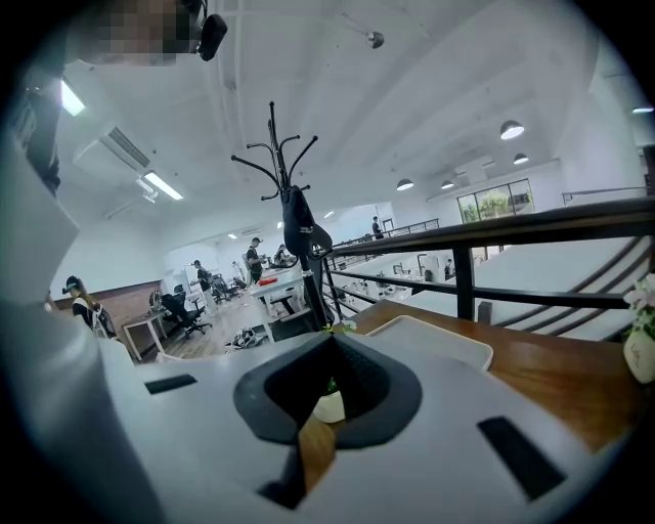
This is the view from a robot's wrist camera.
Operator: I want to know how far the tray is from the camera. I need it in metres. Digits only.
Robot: 0.33
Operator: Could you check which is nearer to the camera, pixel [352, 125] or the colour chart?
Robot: Not in frame
